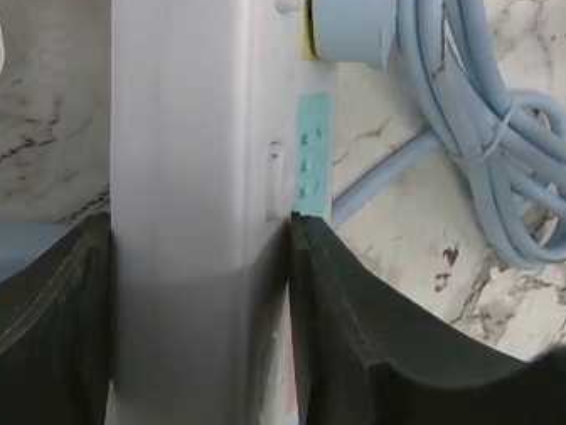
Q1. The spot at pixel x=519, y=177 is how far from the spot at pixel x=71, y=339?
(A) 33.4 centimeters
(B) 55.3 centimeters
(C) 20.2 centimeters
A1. (C) 20.2 centimeters

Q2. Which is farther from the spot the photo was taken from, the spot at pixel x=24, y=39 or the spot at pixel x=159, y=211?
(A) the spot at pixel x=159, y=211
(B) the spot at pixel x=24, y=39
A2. (B) the spot at pixel x=24, y=39

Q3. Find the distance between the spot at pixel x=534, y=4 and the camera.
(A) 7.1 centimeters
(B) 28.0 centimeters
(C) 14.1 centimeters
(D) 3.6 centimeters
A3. (B) 28.0 centimeters

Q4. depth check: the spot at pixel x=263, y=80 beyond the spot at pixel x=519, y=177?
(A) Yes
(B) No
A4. (B) No

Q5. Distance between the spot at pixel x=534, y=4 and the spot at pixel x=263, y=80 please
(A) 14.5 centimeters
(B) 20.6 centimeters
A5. (B) 20.6 centimeters

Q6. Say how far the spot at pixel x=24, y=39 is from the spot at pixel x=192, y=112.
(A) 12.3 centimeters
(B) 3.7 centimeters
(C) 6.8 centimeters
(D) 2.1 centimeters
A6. (C) 6.8 centimeters

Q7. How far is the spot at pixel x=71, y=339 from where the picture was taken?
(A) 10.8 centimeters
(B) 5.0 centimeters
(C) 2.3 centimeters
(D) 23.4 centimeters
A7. (A) 10.8 centimeters

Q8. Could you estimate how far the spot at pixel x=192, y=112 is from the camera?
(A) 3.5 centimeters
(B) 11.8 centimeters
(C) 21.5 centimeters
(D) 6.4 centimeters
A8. (B) 11.8 centimeters

